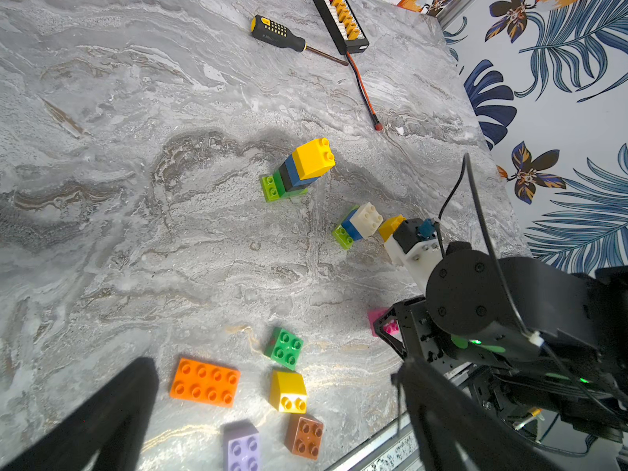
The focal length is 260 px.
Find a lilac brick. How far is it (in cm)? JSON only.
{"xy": [240, 437], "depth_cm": 25.4}
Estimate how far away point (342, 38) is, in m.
0.483
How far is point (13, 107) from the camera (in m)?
0.262
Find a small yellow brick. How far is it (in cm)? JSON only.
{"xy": [313, 156], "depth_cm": 28.7}
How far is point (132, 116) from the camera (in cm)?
30.7
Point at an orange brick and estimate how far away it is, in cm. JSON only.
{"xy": [206, 383], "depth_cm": 26.0}
